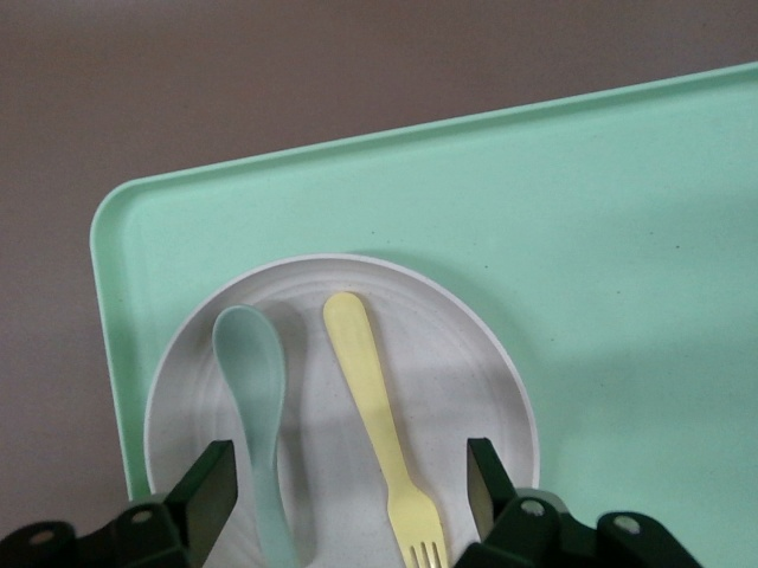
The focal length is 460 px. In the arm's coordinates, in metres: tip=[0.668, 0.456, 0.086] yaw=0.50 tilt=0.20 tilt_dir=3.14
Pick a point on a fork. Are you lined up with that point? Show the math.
Fork: pixel (379, 419)
Going straight down, the gripper lands at: (383, 400)
Offset right in the image: about -0.002 m
Offset up in the image: about -0.010 m
Image right, in the arm's axes = (cos(yaw), sin(yaw)) = (cos(0.50), sin(0.50)) = (0.878, 0.479)
Image up, in the arm's axes = (-sin(yaw), cos(yaw)) = (-0.479, 0.878)
Move = offset right * image right + offset up * image up = -0.002 * (0.878, 0.479) + (-0.010) * (-0.479, 0.878) = (0.003, -0.010) m
Target = tip + move = (0.668, 0.456) + (0.003, -0.010) = (0.671, 0.446) m
Length of the move = sqrt(0.003^2 + (-0.010)^2) = 0.010 m
Lined up (within 0.02 m)? 0.010 < 0.02, so yes
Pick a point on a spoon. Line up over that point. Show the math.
Spoon: pixel (255, 414)
Going straight down, the gripper lands at: (383, 400)
Offset right in the image: about -0.063 m
Offset up in the image: about -0.007 m
Image right, in the arm's axes = (cos(yaw), sin(yaw)) = (cos(0.50), sin(0.50)) = (0.878, 0.479)
Image up, in the arm's axes = (-sin(yaw), cos(yaw)) = (-0.479, 0.878)
Move = offset right * image right + offset up * image up = -0.063 * (0.878, 0.479) + (-0.007) * (-0.479, 0.878) = (-0.052, -0.036) m
Target = tip + move = (0.668, 0.456) + (-0.052, -0.036) = (0.616, 0.420) m
Length of the move = sqrt((-0.052)^2 + (-0.036)^2) = 0.063 m
Lined up to begin with (within 0.02 m)? 0.063 >= 0.02, so no
